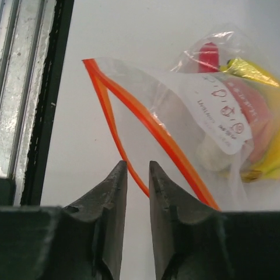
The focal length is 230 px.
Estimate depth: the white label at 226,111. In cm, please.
20.3 centimeters from the camera.
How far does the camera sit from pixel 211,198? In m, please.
Its depth is about 0.179 meters.
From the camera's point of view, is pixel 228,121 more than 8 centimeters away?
Yes
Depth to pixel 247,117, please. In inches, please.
8.1 inches.
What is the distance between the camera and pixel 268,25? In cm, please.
Around 37.2 centimeters.
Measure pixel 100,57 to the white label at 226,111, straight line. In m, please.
~0.184 meters
